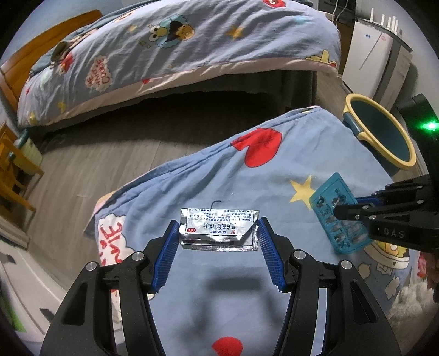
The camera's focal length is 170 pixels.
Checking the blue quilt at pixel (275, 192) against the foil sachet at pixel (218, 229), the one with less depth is the foil sachet.
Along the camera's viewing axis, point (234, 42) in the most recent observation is 13.3 inches out.
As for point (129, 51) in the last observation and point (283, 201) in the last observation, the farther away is point (129, 51) in the last observation.
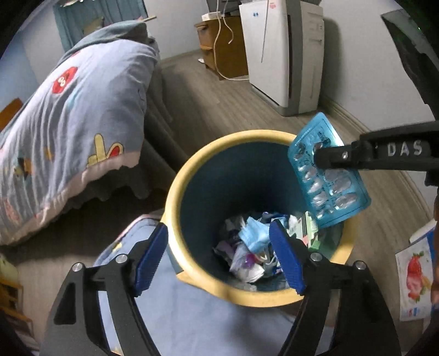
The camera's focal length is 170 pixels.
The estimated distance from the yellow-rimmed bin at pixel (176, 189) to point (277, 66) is 26.4 inches.
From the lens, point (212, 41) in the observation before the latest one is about 13.8 inches away.
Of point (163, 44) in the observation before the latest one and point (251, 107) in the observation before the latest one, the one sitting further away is point (251, 107) in the observation before the latest one.
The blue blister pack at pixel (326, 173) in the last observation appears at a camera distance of 5.1 inches.
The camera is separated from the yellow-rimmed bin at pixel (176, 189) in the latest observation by 9.1 inches.
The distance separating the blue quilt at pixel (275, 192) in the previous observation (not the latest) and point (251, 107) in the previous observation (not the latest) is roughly 22.6 inches.
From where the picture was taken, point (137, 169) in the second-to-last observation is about 21.9 inches away.
